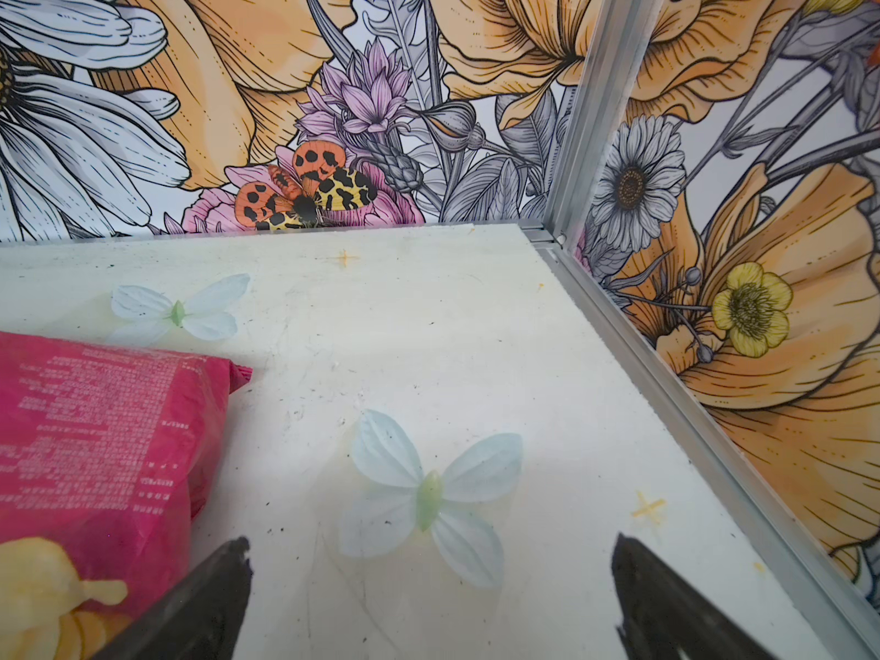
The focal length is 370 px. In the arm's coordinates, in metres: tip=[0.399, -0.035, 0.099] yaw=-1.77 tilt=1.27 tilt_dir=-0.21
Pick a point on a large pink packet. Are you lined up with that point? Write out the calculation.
Large pink packet: at (55, 435)
Where the gripper would land, going straight down: (415, 643)
Error right in the image ~ -0.144 m
Error up in the image ~ 0.051 m
Image right, in the arm's axes = (cos(yaw), sin(yaw)) = (cos(-1.77), sin(-1.77)) = (-0.198, -0.980)
Image up, in the arm's axes = (-sin(yaw), cos(yaw)) = (0.980, -0.198)
Move = error right * image right + error up * image up = -0.144 * (-0.198, -0.980) + 0.051 * (0.980, -0.198) = (0.078, 0.131) m
Target = tip + move = (0.399, -0.035) + (0.078, 0.131) = (0.477, 0.096) m
Length of the move = sqrt(0.078**2 + 0.131**2) = 0.152 m
Lined up (within 0.02 m)? 0.152 >= 0.02, so no
